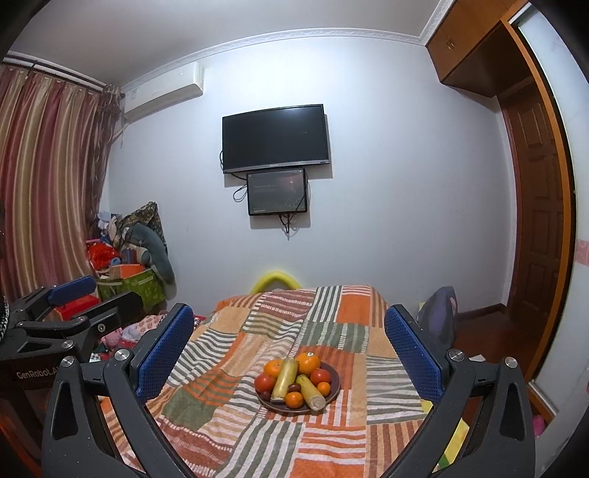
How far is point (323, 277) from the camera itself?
156.7 centimetres

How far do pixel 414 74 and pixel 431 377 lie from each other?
207.1 cm

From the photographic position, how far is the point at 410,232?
56.66 inches

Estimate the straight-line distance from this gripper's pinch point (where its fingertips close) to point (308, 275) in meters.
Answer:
1.468

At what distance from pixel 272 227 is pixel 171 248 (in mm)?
859

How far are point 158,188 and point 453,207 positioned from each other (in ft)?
7.681

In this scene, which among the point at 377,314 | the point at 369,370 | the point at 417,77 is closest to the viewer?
the point at 369,370

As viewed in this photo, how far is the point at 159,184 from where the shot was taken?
1621 millimetres

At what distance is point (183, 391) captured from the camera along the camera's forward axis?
1.309 feet

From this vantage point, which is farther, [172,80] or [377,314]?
[172,80]

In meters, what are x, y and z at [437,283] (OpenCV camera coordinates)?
(1.146, 0.304, 1.461)

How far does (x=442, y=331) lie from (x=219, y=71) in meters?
2.586

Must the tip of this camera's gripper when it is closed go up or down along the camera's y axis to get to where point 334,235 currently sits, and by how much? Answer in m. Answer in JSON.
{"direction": "up", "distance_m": 0.090}

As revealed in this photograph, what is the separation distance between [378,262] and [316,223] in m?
0.519

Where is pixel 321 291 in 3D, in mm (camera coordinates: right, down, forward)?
(135, 193, 900)

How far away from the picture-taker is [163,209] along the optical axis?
164.4cm

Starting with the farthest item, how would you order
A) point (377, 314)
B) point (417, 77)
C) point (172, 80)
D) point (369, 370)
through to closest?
point (172, 80) > point (417, 77) > point (377, 314) > point (369, 370)

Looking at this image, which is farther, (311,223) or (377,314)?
(311,223)

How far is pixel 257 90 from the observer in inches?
56.05

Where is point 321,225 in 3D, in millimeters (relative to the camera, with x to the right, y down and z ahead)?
(227, -124, 1514)

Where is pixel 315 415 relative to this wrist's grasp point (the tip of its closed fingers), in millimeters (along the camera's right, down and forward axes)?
(53, 301, 221)

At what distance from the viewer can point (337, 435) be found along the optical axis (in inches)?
11.65

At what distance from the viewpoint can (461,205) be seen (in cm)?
134.9

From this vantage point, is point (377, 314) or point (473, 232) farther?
point (473, 232)

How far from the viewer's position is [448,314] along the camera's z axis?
1198 mm

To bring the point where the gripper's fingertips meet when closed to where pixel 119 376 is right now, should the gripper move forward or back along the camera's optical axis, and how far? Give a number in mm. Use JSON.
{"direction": "back", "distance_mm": 72}

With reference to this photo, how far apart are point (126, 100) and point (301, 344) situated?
2428 millimetres
